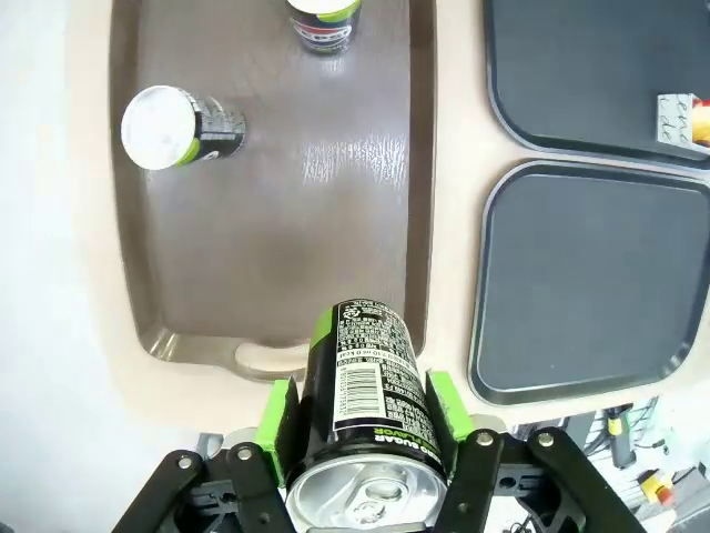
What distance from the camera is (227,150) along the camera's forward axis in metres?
0.290

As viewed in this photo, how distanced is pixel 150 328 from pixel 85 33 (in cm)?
31.3

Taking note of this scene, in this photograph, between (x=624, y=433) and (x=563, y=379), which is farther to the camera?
(x=624, y=433)

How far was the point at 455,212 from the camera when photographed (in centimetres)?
35.3

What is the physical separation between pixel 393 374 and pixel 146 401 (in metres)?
0.418

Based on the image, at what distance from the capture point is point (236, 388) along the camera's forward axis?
0.415 m

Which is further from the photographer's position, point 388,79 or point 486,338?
point 486,338

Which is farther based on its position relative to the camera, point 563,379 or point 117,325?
point 563,379

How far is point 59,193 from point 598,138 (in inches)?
21.64

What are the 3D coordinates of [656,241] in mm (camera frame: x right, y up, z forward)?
(333, 51, 368)

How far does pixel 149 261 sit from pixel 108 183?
8.9cm

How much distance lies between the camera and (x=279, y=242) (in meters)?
0.355

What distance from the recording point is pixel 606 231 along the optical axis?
362mm

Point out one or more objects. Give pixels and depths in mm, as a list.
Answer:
- can (373,390): 114 mm

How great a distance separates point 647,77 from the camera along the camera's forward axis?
300mm

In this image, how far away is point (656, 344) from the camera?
421 mm

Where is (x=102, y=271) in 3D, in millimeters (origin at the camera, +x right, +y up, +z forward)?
(-274, 16, 360)

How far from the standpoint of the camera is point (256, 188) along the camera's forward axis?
1.101ft
